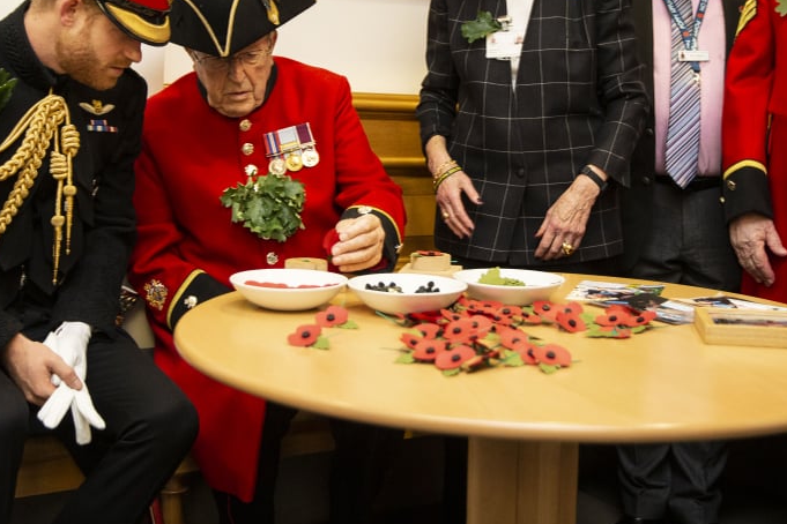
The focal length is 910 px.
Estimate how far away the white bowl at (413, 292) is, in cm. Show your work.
Opposite edges: (350, 290), (465, 290)
Actual size ≈ 21.8 cm
Size in pixels = 465 − 350 = 115 px
Distance = focal length × actual size ÷ size in pixels = 910 × 21.8 ÷ 115 = 172.5 cm
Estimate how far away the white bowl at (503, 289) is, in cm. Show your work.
Opposite edges: (454, 275), (564, 281)
Actual size ≈ 22.0 cm
Size in pixels = √((564 − 454)² + (281 − 275)²) = 110 px
Distance = focal length × actual size ÷ size in pixels = 910 × 22.0 ÷ 110 = 182.0 cm
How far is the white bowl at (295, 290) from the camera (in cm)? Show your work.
Opposite edges: (229, 281), (347, 281)
Actual size ≈ 23.1 cm
Size in pixels = 347 − 229 = 118 px
Distance = focal length × actual size ÷ size in pixels = 910 × 23.1 ÷ 118 = 178.1 cm
